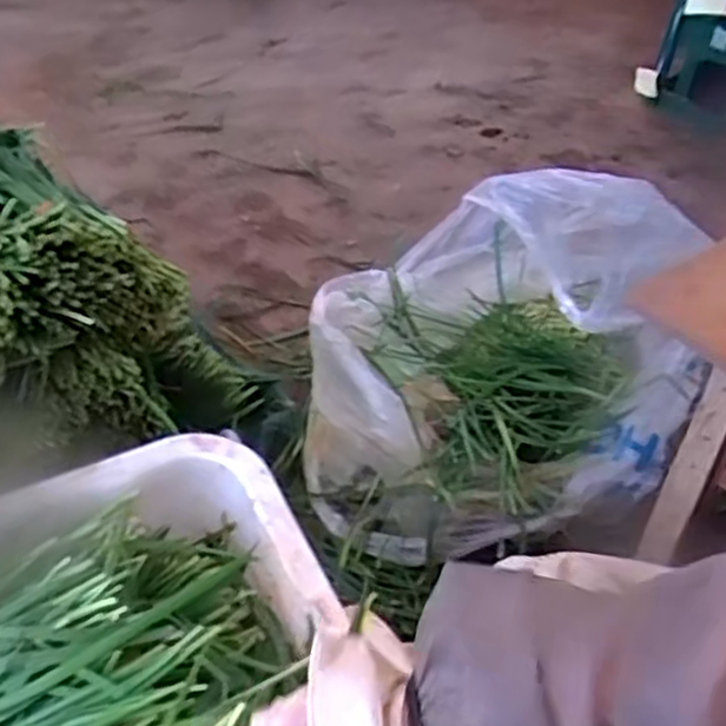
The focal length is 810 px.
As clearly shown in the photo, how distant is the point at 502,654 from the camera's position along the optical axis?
329 millimetres

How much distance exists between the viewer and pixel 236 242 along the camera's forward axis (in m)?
1.379

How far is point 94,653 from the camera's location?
53.9 centimetres

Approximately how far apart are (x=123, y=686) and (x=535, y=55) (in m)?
1.796

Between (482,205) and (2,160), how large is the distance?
0.604 metres

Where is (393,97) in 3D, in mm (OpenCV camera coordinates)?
(64, -565, 1713)

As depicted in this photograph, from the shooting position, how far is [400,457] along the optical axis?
35.65 inches

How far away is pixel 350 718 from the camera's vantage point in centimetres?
35.3

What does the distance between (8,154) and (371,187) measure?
71.8 centimetres

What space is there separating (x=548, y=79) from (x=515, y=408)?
1.188 m

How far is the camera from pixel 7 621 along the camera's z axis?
1.816 ft

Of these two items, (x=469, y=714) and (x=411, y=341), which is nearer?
(x=469, y=714)

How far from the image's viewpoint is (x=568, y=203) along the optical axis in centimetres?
102.6

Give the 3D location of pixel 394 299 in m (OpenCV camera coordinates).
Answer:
(0.041, -0.083, 1.061)

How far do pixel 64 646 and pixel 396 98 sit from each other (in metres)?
1.420

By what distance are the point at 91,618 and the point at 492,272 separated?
0.760 metres

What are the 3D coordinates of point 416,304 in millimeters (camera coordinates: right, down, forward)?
(70, -77, 1058)

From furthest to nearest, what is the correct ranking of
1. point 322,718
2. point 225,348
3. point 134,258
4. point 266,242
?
point 266,242 → point 225,348 → point 134,258 → point 322,718

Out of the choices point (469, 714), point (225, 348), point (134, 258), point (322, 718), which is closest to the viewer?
point (469, 714)

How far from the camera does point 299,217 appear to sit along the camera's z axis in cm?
144.0

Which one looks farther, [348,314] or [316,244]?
[316,244]

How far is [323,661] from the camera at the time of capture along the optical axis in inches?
15.32
